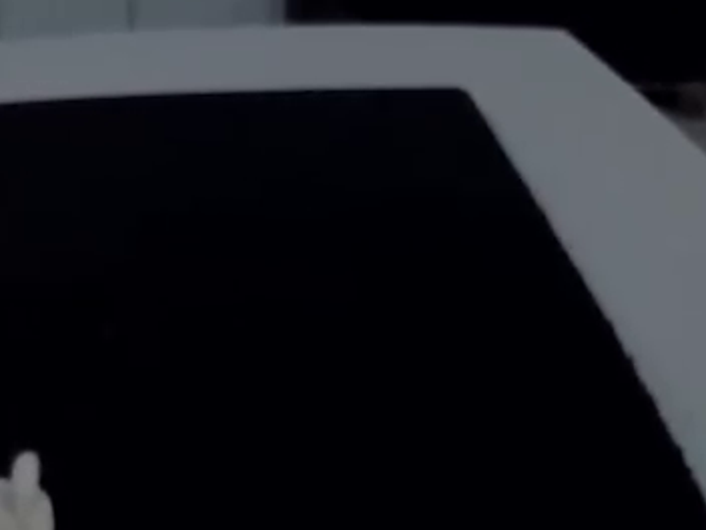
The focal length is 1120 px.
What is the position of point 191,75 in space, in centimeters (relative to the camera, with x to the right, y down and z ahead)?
(-14.1, -17.0, 96.6)

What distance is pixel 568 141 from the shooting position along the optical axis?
2.766 ft

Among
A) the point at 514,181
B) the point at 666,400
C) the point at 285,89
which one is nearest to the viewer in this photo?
the point at 666,400

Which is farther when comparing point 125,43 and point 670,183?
point 125,43

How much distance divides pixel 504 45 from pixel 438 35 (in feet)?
0.24

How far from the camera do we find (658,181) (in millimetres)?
777

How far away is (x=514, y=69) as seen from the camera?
1.02 m

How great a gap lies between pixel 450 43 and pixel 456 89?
209 mm

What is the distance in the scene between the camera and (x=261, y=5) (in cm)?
353.8

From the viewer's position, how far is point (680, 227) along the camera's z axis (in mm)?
706

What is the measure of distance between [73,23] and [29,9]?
15.8cm

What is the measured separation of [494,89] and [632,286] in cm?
37.0

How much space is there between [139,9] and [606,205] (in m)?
2.99

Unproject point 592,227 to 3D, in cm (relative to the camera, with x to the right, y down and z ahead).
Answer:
(15.3, -2.5, 69.3)

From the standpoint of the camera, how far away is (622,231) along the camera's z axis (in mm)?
691

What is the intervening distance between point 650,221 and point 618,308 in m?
0.13

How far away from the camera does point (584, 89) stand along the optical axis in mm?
972

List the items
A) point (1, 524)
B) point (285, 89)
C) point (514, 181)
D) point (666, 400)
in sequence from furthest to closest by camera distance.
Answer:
point (285, 89), point (514, 181), point (666, 400), point (1, 524)

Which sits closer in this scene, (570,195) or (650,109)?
(570,195)

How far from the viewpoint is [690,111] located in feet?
11.22

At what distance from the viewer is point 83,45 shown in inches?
42.74

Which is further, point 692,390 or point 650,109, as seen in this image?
point 650,109

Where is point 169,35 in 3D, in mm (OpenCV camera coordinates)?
(-186, -239, 1111)
